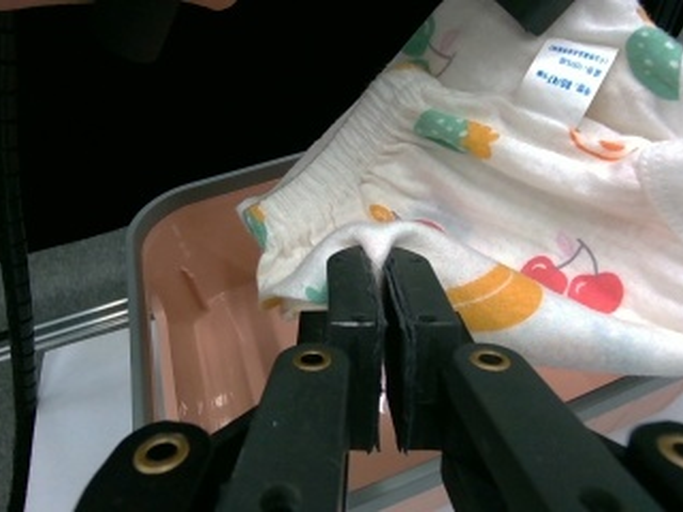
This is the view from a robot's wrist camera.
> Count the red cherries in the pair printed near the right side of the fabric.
Two cherries
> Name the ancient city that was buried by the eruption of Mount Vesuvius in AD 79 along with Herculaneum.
Pompeii
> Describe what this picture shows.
A black robotic gripper is pinching a white, fruit-patterned piece of fabric over a pinkish-orange plastic bin with a grey rim.
> Distance of the spot at 515,118 from the lens?
14.6 centimeters.
> Tell me the distance between the camera and the spot at 69,342.
113.2 centimeters.
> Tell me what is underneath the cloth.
A pinkish-orange plastic bin with a grey rim is underneath it.
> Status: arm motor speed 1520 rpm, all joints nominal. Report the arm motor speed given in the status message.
The arm motor speed is 1520 rpm.
> The point at 327,190 or the spot at 346,254: which one is nearer the camera?
The spot at 346,254.
